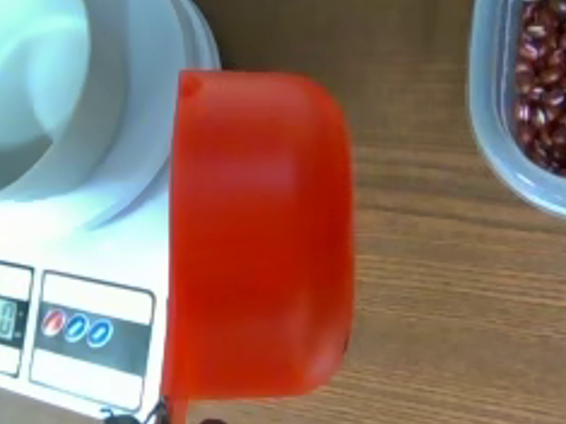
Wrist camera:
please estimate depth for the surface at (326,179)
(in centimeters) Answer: 10.0 centimeters.
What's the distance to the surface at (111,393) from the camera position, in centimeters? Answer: 35.7 centimeters.
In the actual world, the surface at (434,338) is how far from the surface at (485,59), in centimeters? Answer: 11.7 centimeters.
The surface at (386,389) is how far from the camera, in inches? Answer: 12.9 inches.
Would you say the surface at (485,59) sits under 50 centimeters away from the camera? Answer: Yes.
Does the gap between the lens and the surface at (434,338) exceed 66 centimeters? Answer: No.
